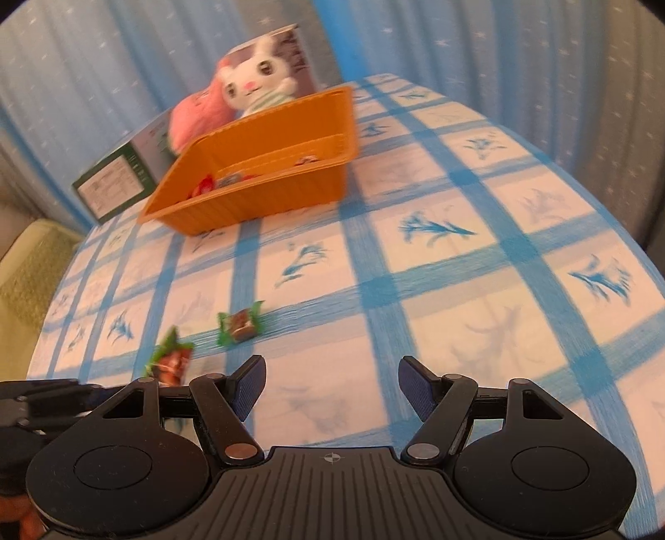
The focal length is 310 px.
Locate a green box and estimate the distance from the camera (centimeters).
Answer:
(116, 187), 50.8 centimeters

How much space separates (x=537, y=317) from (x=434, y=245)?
101mm

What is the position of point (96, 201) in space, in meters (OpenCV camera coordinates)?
(-0.512, -0.188, 0.515)

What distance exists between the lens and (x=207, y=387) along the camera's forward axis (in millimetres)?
84

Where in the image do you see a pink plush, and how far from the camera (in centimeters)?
(195, 119), 50.1 centimeters

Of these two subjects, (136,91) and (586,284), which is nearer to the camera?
(586,284)

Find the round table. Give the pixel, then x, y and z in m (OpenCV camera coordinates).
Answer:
(478,258), at (0.113, -0.022, 0.220)

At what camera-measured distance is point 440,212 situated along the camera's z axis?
26.3 centimetres

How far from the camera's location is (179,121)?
50.6 centimetres

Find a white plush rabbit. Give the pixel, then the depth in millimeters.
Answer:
[258,89], 423 millimeters

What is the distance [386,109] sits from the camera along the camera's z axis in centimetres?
44.5

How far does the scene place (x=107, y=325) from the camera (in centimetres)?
31.8

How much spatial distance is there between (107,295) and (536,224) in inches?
20.39

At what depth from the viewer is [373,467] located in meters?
0.053

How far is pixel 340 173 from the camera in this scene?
0.923ft

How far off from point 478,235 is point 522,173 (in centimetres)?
11.3

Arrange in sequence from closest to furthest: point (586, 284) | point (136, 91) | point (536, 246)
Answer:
point (586, 284), point (536, 246), point (136, 91)

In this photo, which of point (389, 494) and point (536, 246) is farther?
point (536, 246)

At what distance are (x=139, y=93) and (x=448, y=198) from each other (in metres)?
0.929

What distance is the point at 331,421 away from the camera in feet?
0.586

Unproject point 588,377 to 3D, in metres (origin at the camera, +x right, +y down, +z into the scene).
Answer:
(0.157, 0.055, 0.136)
